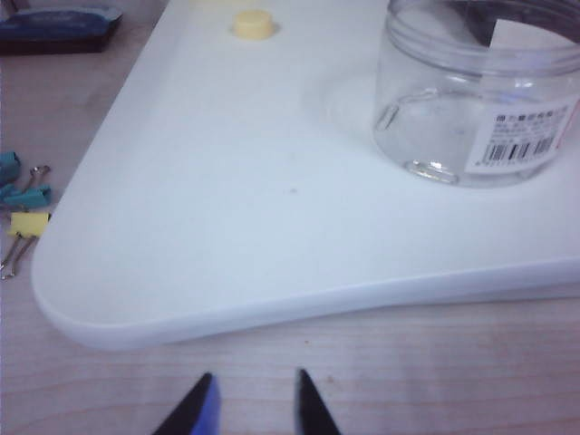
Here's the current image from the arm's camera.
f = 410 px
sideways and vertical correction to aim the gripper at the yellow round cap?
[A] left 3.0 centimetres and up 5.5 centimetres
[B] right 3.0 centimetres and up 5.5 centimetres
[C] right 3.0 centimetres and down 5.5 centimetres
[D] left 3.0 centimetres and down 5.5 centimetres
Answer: [A]
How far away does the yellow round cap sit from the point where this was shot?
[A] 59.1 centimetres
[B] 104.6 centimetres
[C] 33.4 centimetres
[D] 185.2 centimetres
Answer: [C]
